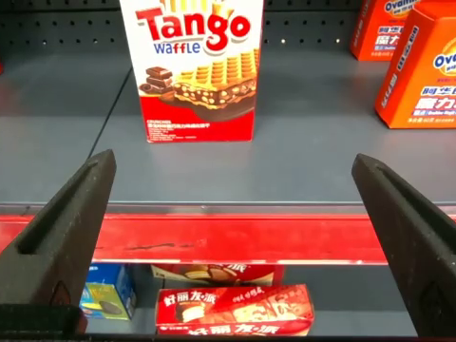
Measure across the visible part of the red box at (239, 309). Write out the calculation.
Real span ≈ 25.3 cm
Endpoints: (156, 309), (313, 309)
Span in the image = 313 - 156 = 157 px
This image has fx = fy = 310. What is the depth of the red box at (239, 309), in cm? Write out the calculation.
Distance = focal length · real span / span in the image = 310 · 25.3 / 157 = 50.0 cm
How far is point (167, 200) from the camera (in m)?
0.24
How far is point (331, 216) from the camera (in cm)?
22.9
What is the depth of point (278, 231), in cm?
23.5
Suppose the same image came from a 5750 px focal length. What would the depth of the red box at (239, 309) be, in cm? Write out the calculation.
Distance = focal length · real span / span in the image = 5750 · 25.3 / 157 = 926.6 cm
